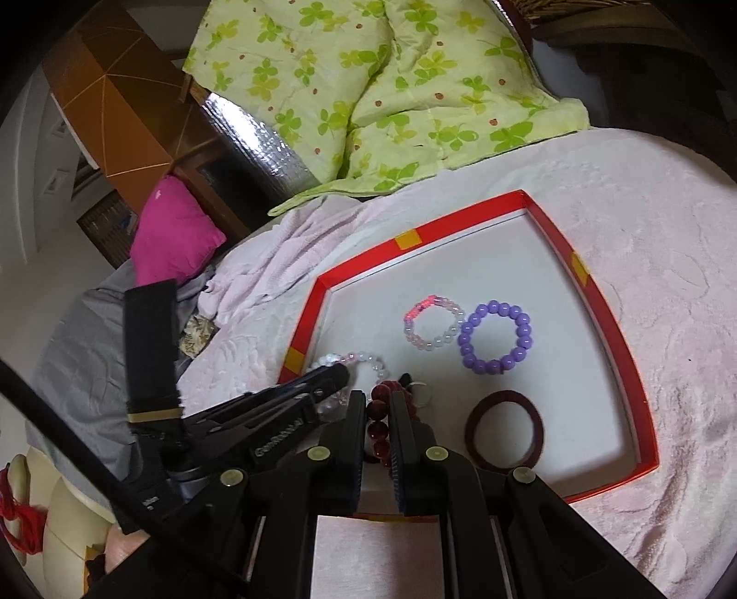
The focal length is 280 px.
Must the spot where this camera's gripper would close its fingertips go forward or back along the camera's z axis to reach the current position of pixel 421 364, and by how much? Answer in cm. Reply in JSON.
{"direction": "forward", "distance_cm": 7.9}

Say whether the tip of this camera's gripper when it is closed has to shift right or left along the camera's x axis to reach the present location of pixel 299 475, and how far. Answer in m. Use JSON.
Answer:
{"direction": "left", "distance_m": 0.020}

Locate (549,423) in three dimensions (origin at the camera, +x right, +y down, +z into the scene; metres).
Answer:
(0.099, 0.055, 0.130)

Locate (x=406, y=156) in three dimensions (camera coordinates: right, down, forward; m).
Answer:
(0.073, -0.373, 0.547)

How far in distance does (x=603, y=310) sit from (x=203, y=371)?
59.9 cm

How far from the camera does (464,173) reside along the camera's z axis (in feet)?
1.350

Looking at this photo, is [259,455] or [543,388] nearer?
[259,455]

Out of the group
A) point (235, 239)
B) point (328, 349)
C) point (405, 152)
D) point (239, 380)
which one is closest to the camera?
point (328, 349)

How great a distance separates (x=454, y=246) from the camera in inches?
10.85

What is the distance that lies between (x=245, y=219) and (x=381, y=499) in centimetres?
97.3

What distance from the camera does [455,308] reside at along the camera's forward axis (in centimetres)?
22.3

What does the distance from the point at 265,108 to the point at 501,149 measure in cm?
70.5

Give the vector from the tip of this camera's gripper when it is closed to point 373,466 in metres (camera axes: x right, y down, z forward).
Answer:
(-0.001, 0.060, 0.047)

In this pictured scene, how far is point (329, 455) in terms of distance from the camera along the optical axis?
73 mm

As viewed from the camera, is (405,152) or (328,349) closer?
(328,349)

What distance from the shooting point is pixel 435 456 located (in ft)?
0.235

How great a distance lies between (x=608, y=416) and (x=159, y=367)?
223 millimetres

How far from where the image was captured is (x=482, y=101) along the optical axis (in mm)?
458

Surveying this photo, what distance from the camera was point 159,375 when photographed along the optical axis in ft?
0.303

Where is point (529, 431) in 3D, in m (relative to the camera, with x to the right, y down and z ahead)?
(0.088, 0.060, 0.134)

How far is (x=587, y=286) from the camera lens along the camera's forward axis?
14.7cm

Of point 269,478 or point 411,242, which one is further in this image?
point 411,242

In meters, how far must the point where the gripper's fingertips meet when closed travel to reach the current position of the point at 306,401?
0.039

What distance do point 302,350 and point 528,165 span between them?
40.7cm

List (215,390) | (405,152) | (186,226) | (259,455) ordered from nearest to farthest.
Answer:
(259,455), (215,390), (405,152), (186,226)

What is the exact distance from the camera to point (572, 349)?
5.77 inches

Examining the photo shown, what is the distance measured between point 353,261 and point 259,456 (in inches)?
10.24
